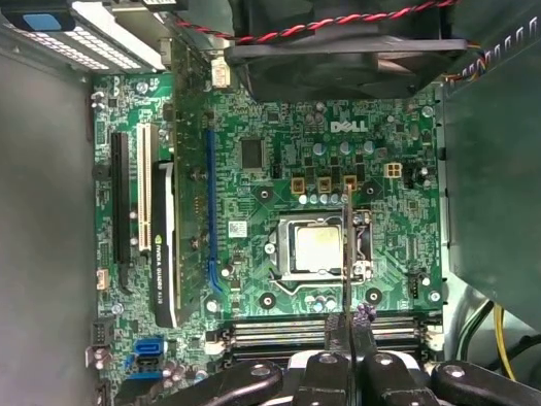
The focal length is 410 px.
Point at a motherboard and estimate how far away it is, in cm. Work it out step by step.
Location: (226, 191)
Edges: (96, 226), (438, 226)
Apparent size = 438 - 96 = 342 px
Real size: about 24.3 cm
Distance = focal length * real size / apparent size = 410 * 24.3 / 342 = 29.1 cm
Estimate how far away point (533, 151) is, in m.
0.18
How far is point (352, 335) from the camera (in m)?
0.13
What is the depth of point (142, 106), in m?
0.29
